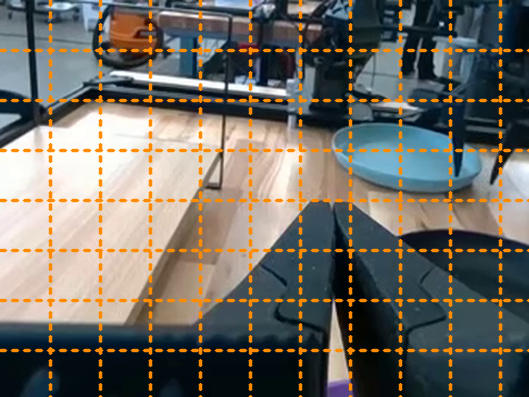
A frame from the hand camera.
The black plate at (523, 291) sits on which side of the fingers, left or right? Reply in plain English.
My answer: right.
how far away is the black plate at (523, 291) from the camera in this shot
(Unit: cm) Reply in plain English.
That's 40.6 centimetres.
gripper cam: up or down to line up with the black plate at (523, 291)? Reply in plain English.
In the picture, down.
